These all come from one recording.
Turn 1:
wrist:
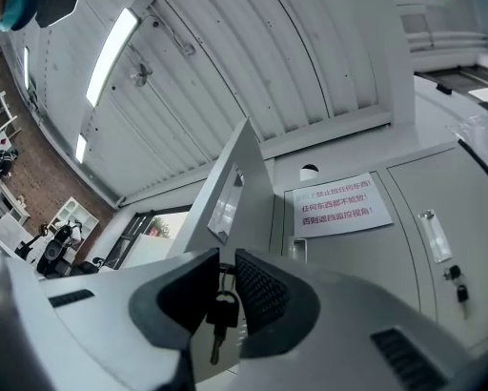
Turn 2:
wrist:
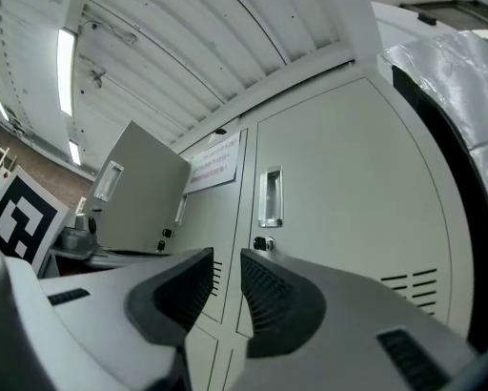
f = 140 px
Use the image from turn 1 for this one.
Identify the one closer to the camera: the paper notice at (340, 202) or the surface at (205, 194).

The surface at (205, 194)

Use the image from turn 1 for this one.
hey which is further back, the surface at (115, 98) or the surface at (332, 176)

The surface at (115, 98)

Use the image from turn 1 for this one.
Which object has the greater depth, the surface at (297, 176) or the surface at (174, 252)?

The surface at (297, 176)

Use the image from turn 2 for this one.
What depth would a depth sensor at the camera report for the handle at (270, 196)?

24.1 cm

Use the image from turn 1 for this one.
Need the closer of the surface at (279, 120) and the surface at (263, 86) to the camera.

The surface at (263, 86)

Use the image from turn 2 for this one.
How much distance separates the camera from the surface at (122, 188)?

30.8 cm

